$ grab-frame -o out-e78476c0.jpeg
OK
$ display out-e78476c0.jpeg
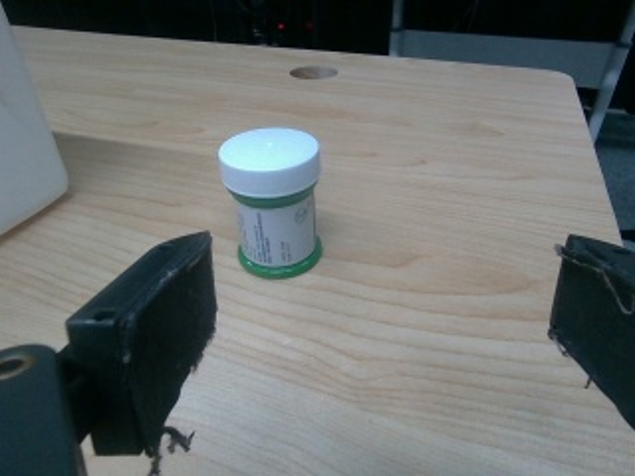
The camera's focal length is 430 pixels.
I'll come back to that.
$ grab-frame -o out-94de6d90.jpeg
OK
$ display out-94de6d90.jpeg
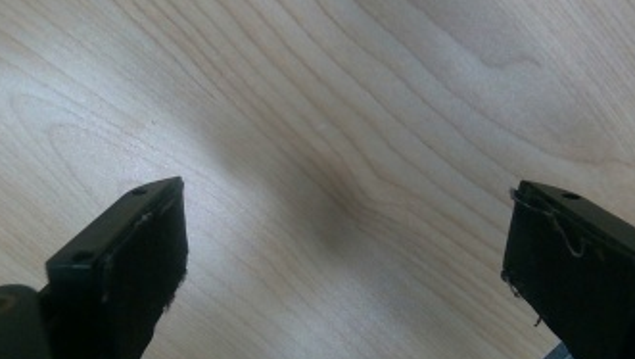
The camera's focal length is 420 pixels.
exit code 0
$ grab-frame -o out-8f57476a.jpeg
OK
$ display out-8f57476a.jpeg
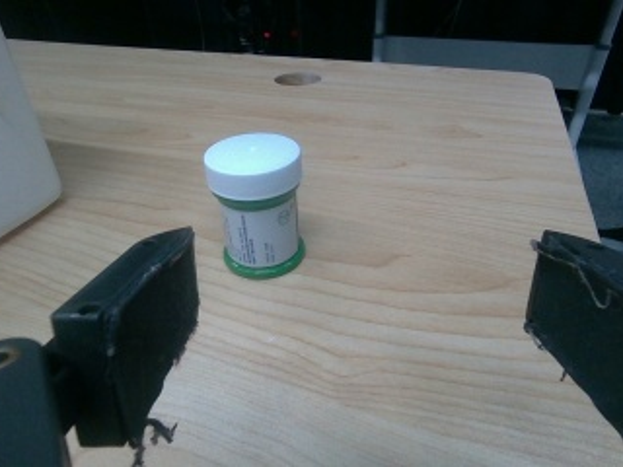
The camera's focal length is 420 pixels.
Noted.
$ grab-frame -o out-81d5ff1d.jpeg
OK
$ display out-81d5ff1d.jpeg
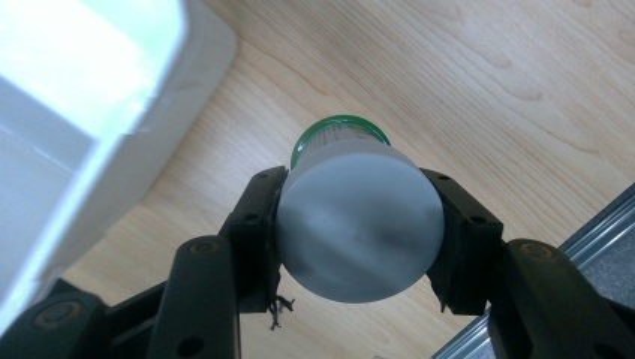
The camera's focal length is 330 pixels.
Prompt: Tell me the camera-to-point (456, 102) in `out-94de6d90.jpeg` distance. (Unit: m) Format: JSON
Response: {"answer_m": 0.15}

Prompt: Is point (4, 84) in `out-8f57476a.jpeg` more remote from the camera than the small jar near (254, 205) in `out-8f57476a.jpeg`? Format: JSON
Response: {"answer": true}

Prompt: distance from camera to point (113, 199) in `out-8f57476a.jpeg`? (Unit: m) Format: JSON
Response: {"answer_m": 0.25}

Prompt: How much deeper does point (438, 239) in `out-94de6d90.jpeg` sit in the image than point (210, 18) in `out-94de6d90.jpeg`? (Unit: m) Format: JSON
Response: {"answer_m": 0.02}

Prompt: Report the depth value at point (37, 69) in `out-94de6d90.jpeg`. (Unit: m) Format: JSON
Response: {"answer_m": 0.13}

